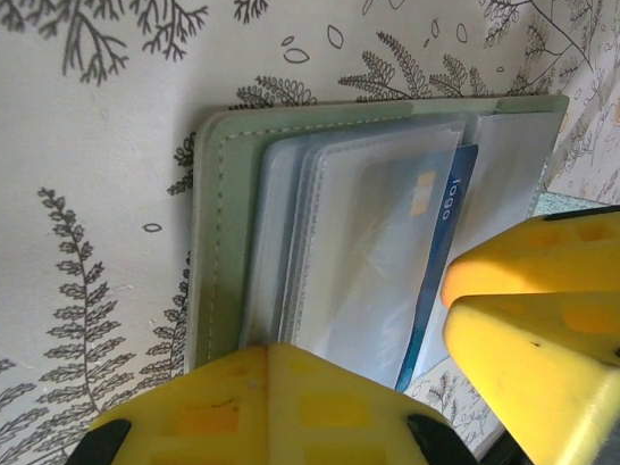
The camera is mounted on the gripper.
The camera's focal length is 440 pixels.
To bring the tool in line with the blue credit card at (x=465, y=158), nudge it right.
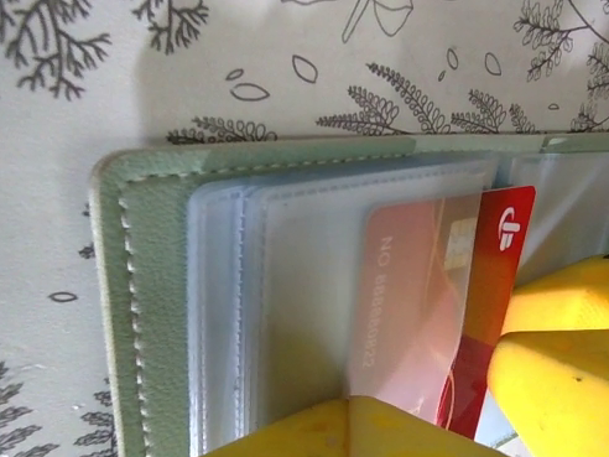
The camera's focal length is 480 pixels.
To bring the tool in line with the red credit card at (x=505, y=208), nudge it right.
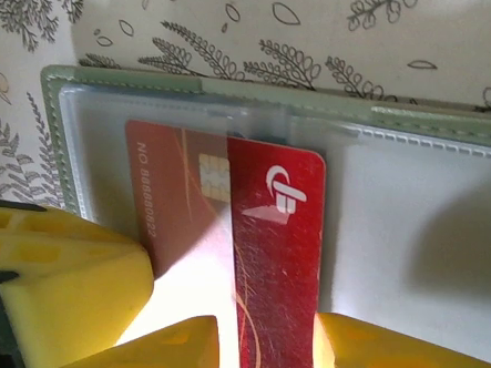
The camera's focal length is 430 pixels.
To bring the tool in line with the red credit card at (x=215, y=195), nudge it left.
